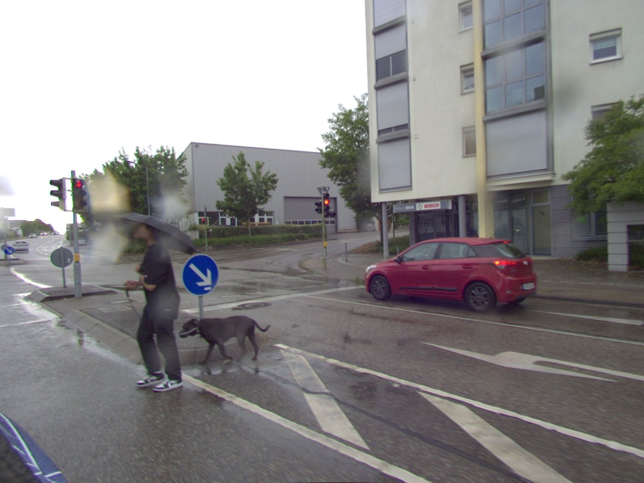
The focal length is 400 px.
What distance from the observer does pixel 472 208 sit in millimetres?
17419

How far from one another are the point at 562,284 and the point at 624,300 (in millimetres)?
2412

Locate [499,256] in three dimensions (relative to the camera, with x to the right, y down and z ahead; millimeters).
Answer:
(3400, 284, 7548)

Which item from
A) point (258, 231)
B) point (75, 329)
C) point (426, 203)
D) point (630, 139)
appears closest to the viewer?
point (75, 329)

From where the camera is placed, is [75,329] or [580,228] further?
[580,228]

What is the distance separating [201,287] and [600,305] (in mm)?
11321

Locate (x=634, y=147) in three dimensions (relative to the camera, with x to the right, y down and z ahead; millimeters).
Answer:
(9354, -2748, 11638)

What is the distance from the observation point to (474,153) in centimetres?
1772

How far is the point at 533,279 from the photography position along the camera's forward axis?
7.66 metres

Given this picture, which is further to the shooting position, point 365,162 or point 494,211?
point 365,162

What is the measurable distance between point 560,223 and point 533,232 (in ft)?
4.33

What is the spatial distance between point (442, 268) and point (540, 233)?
12.7 meters

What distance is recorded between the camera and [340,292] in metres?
11.4

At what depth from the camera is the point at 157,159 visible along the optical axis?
40470mm

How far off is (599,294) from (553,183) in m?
8.34

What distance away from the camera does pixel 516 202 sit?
16604mm

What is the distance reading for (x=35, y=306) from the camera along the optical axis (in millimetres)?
10451

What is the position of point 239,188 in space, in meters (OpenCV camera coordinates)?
(-7.80, -4.86, 38.62)

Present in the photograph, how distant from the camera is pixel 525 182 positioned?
53.0 ft

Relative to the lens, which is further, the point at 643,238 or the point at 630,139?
the point at 643,238

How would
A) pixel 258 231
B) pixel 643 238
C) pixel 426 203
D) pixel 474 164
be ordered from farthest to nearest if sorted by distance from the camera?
1. pixel 258 231
2. pixel 426 203
3. pixel 474 164
4. pixel 643 238

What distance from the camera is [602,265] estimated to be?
13.3 meters

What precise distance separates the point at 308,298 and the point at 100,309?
460 centimetres
